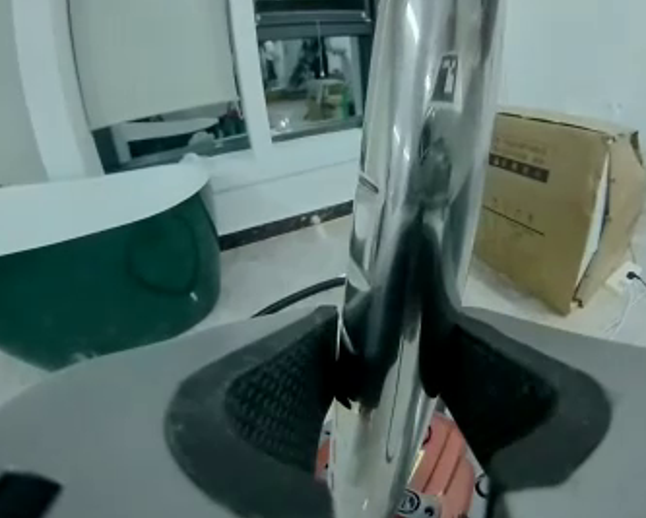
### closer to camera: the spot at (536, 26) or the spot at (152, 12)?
spot at (152, 12)

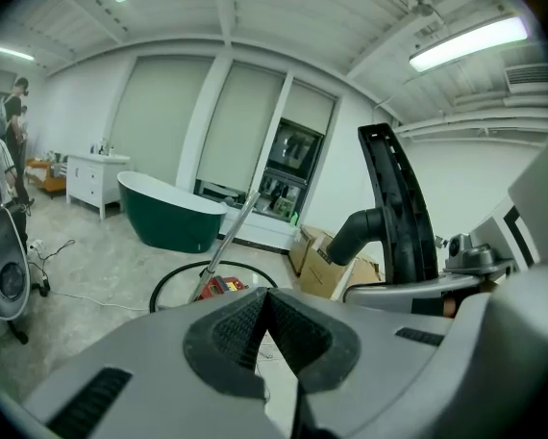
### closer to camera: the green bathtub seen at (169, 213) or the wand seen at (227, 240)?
wand

